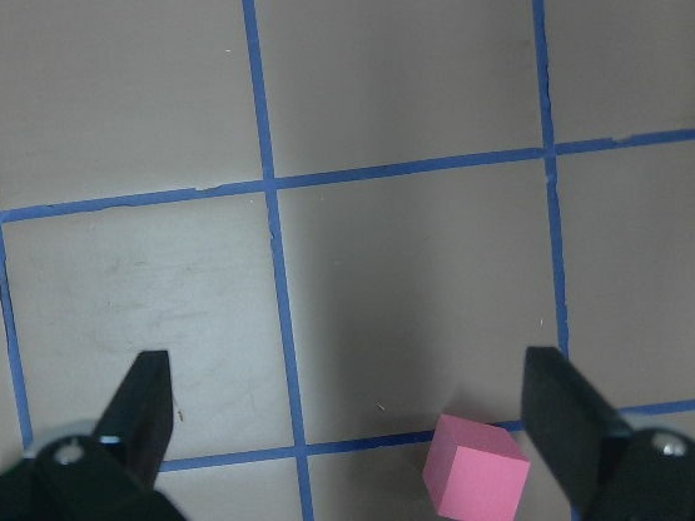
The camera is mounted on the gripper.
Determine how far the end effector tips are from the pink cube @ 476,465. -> Around 14 inches to the pink cube @ 476,465.
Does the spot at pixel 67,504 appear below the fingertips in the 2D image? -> Yes.
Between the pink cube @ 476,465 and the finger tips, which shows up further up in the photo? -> The finger tips are further up in the photo.
